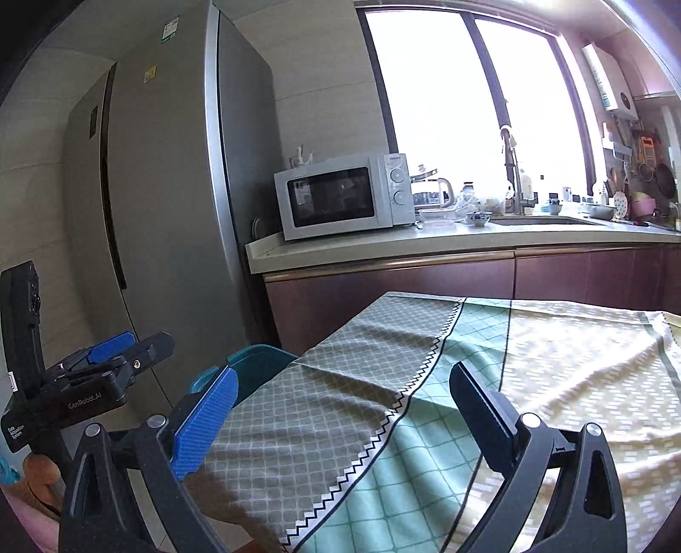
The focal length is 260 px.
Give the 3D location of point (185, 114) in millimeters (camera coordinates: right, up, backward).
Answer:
(-427, 491, -486)

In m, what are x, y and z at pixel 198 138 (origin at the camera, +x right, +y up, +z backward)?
(-0.372, 0.405, -0.511)

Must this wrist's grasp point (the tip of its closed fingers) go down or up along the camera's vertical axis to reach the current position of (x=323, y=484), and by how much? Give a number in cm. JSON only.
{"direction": "down", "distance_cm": 11.3}

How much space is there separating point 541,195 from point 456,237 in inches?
34.85

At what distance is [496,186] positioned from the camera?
0.990 meters

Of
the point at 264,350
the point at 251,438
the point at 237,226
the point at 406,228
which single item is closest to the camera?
the point at 251,438

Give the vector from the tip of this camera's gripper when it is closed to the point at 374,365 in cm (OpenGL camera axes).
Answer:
(3.8, -5.0, -18.2)

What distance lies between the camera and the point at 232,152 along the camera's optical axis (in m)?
0.646

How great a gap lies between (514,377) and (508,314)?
0.159m

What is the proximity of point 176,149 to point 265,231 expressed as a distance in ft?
1.357

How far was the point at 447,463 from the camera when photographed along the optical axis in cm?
16.3

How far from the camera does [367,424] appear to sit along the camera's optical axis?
0.222 meters

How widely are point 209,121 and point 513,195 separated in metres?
1.255

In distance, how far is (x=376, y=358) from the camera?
0.325 meters

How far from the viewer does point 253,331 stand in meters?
0.727

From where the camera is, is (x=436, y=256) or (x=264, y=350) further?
(x=436, y=256)

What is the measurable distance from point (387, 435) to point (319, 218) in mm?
763

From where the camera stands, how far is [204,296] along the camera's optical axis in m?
0.662

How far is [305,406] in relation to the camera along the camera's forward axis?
25.8cm

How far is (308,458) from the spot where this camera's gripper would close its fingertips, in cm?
12.6

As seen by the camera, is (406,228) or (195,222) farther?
(406,228)

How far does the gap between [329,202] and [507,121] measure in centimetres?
118.2

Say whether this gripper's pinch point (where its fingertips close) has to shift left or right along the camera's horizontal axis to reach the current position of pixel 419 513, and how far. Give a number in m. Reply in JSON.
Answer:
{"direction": "right", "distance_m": 0.052}

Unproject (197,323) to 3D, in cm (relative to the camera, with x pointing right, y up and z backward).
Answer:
(-43.5, -8.5, -69.7)

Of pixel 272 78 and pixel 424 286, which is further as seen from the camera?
pixel 272 78

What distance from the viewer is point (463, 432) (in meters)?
0.188

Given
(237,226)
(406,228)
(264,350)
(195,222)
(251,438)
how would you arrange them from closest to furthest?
(251,438) → (264,350) → (195,222) → (237,226) → (406,228)
